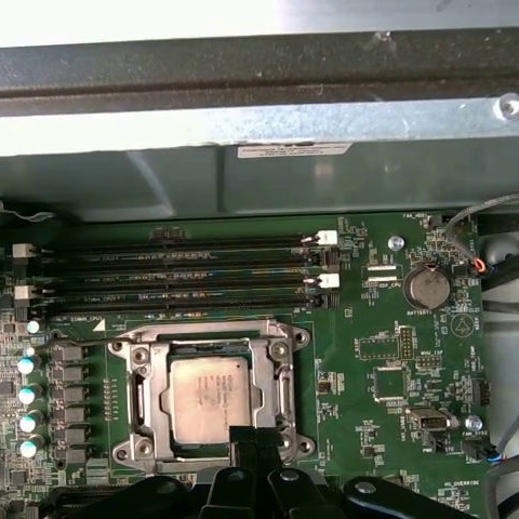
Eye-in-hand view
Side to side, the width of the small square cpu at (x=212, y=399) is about 40mm.
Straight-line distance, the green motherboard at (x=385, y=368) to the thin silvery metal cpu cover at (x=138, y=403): 127mm.
